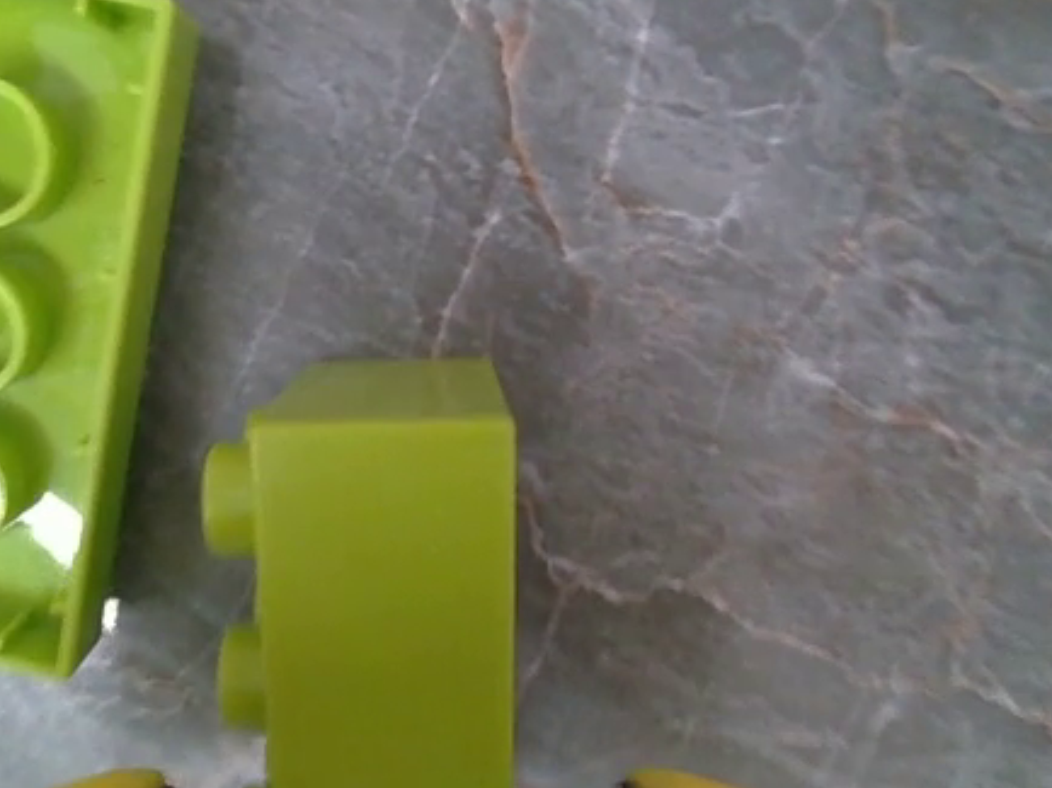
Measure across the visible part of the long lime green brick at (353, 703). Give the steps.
True size: about 2.4 cm
Edges: (221, 703), (510, 703)
Apparent size = 510 - 221 = 289 px
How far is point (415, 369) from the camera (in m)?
0.092
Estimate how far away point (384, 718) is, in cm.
7.3
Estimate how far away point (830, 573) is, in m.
0.101
